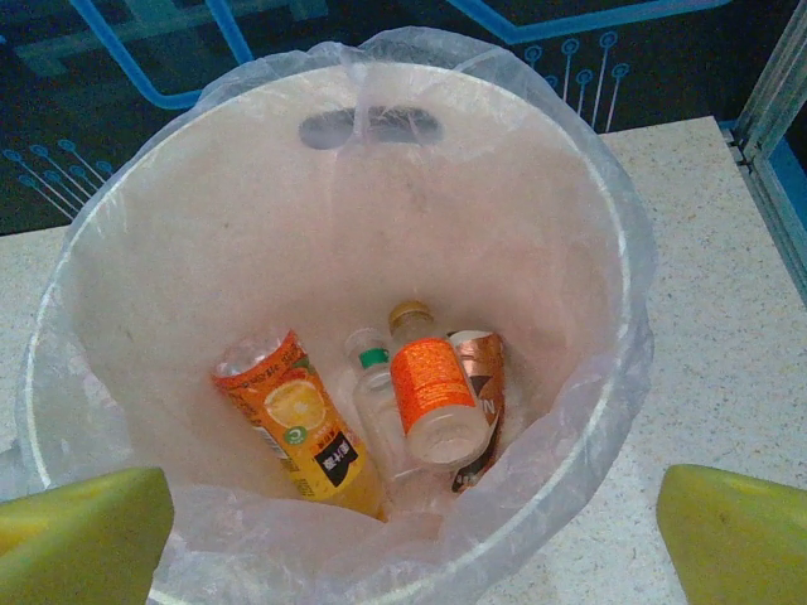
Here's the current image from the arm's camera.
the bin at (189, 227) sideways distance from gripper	5.2 in to the left.
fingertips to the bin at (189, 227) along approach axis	8.5 in.
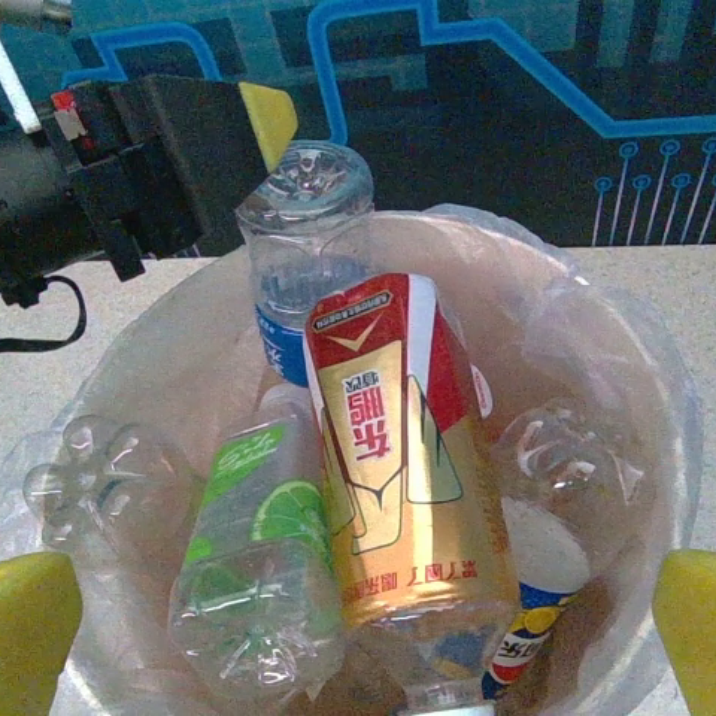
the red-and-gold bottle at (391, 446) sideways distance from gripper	0.4 in to the right.
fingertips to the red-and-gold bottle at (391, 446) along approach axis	4.2 in.
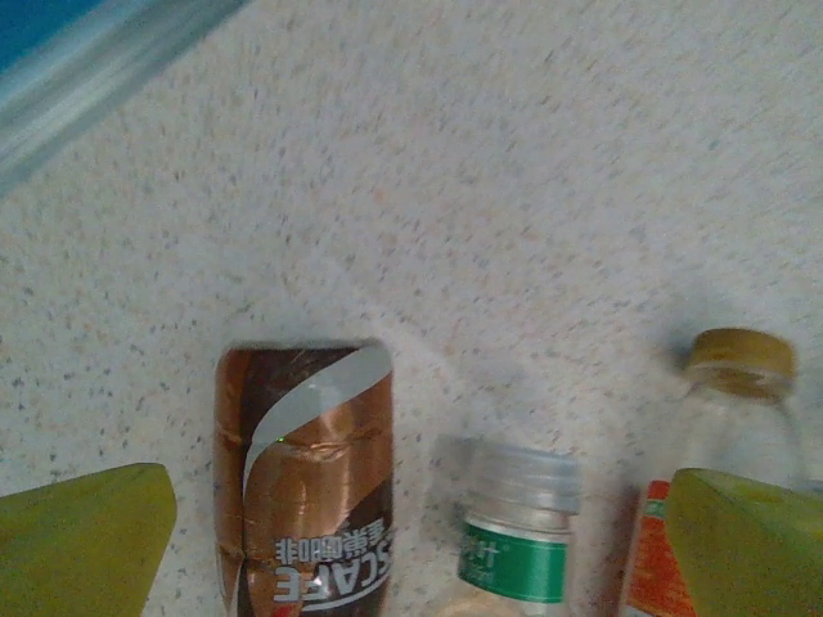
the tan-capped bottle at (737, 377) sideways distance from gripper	5.2 in to the right.
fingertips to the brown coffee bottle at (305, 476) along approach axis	1.5 in.
